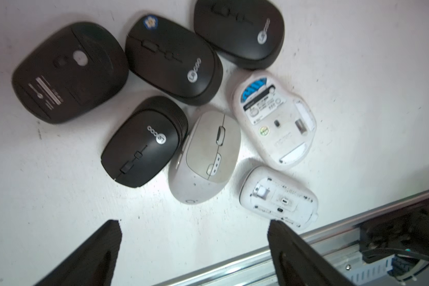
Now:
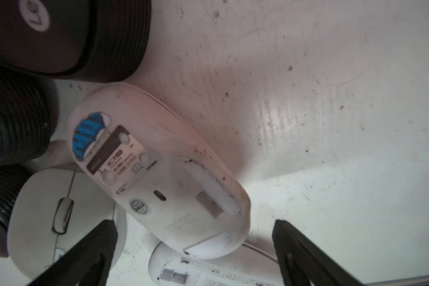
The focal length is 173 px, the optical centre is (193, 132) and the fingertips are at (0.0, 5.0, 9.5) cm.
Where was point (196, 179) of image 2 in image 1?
[299, 111]
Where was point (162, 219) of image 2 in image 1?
[274, 138]
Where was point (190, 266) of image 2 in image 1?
[271, 183]
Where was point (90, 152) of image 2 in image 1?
[250, 97]
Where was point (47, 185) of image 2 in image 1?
[213, 118]
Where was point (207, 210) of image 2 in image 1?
[299, 130]
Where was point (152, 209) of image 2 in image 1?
[270, 131]
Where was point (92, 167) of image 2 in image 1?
[246, 106]
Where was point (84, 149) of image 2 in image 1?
[248, 96]
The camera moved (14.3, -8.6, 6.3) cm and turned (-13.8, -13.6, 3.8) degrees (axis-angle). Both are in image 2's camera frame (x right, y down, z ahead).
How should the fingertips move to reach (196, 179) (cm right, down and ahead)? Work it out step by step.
Match in image 1: (299, 111)
Lens distortion: small
Without the rotation = (299, 111) rotated by (13.8, 13.6, -3.8) degrees = (375, 46)
Shift in x = 375 - 196 = 179 px
Pixels from centre = 375 - 193 = 182 px
Depth = (focal length · move right - pixels from centre · move ahead) / shift = (173 · 14.3 - 182 · 6.3) / 179 = (2473.9 - 1146.6) / 179 = 1327.3 / 179 = 7.4 cm
Right of the camera = (x - centre x) · depth / focal length = (196 - 193) · 7.4 / 173 = 0.1 cm
Down from the camera = (y - centre y) · depth / focal length = (179 - 132) · 7.4 / 173 = 2.0 cm
Offset = (right, down, depth) - fingertips = (0.1, 2.0, 7.4) - (0.0, 5.0, 9.5) = (0.1, -3.0, -2.1) cm
Between the fingers? no
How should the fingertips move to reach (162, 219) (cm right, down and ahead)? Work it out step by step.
Match in image 1: (274, 138)
Lens distortion: small
Without the rotation = (274, 138) rotated by (13.8, 13.6, -3.8) degrees = (334, 85)
Shift in x = 334 - 162 = 172 px
Pixels from centre = 334 - 193 = 141 px
Depth = (focal length · move right - pixels from centre · move ahead) / shift = (173 · 14.3 - 141 · 6.3) / 172 = (2473.9 - 888.3) / 172 = 1585.6 / 172 = 9.2 cm
Right of the camera ≈ -1.7 cm
Down from the camera ≈ 4.3 cm
Offset = (right, down, depth) - fingertips = (-1.7, 4.3, 9.2) - (0.0, 5.0, 9.5) = (-1.7, -0.7, -0.3) cm
Between the fingers? yes
